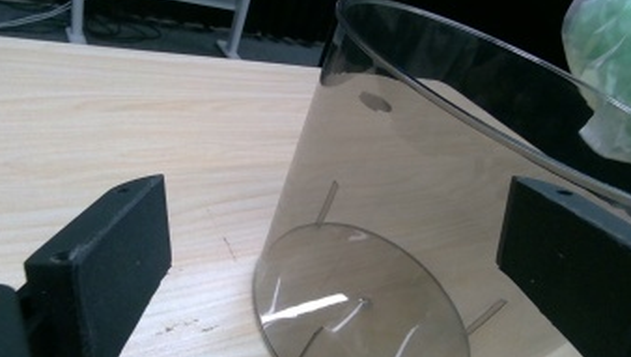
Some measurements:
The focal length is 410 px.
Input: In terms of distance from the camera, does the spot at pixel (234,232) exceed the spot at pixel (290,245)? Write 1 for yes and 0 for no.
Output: 1
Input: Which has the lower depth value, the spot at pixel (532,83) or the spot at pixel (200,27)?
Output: The spot at pixel (532,83)
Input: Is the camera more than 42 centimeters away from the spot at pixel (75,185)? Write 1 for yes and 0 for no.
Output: 0
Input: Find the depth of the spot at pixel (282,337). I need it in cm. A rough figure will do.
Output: Around 20 centimeters
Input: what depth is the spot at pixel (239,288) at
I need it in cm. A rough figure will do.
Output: Around 23 centimeters
